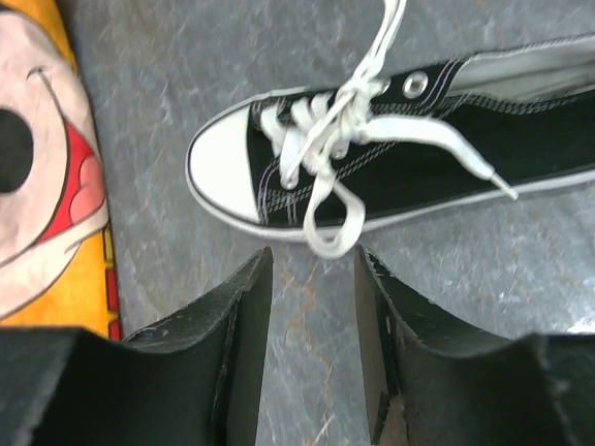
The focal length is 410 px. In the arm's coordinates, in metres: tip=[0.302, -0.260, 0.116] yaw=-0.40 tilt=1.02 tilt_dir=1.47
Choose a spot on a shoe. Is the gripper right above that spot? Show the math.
Shoe: pixel (546, 113)
Spot straight below the gripper: (392, 249)
Offset right in the image ≈ 0.081 m
Offset up in the image ≈ 0.062 m
Image right, in the arm's axes = (cos(yaw), sin(yaw)) = (cos(-0.40), sin(-0.40)) = (0.921, -0.389)
Image up, in the arm's axes = (-sin(yaw), cos(yaw)) = (0.389, 0.921)
Move = offset right * image right + offset up * image up = 0.081 * (0.921, -0.389) + 0.062 * (0.389, 0.921) = (0.099, 0.026) m
Target = tip + move = (0.302, -0.260) + (0.099, 0.026) = (0.401, -0.234) m
Distance to move = sqrt(0.099^2 + 0.026^2) = 0.102 m
Lined up (within 0.02 m)? 0.102 >= 0.02, so no
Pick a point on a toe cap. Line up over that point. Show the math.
Toe cap: pixel (219, 161)
Spot straight below the gripper: (392, 249)
Offset right in the image ≈ -0.090 m
Offset up in the image ≈ 0.053 m
Image right, in the arm's axes = (cos(yaw), sin(yaw)) = (cos(-0.40), sin(-0.40)) = (0.921, -0.389)
Image up, in the arm's axes = (-sin(yaw), cos(yaw)) = (0.389, 0.921)
Move = offset right * image right + offset up * image up = -0.090 * (0.921, -0.389) + 0.053 * (0.389, 0.921) = (-0.062, 0.084) m
Target = tip + move = (0.302, -0.260) + (-0.062, 0.084) = (0.240, -0.176) m
Distance to move = sqrt((-0.062)^2 + 0.084^2) = 0.104 m
Lined up to begin with (within 0.02 m)? 0.104 >= 0.02, so no
